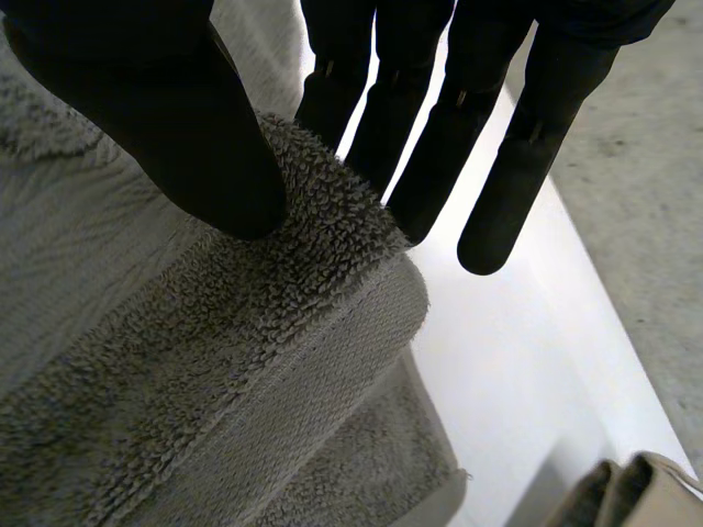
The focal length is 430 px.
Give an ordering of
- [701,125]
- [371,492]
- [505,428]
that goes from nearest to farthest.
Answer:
[371,492]
[505,428]
[701,125]

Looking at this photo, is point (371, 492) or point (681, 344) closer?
point (371, 492)

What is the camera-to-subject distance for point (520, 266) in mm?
362

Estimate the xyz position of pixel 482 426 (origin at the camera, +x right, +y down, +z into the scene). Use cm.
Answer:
(7.6, 9.4, 24.2)

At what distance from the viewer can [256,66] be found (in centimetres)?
23.2

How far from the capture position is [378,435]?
7.35 inches

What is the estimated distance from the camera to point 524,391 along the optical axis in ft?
0.934

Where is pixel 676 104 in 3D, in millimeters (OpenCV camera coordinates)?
(328, -155, 429)

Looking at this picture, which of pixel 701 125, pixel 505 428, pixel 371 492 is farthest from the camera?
pixel 701 125

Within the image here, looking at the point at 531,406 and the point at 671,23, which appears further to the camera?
the point at 671,23

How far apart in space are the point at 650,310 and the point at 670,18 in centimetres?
29.7

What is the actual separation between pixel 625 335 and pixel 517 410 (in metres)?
0.293

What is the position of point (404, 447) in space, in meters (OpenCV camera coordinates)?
(0.026, 0.084, 0.194)

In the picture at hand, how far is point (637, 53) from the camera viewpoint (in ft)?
1.455

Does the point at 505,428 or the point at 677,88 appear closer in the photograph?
the point at 505,428

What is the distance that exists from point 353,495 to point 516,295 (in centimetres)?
22.1

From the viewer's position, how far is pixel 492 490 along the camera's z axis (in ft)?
0.743

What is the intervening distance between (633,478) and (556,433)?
8.3 cm

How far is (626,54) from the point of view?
17.69 inches

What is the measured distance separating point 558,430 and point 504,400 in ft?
0.203

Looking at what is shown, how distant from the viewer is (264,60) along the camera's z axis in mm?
237

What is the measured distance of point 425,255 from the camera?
277mm

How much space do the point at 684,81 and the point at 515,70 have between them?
174 millimetres
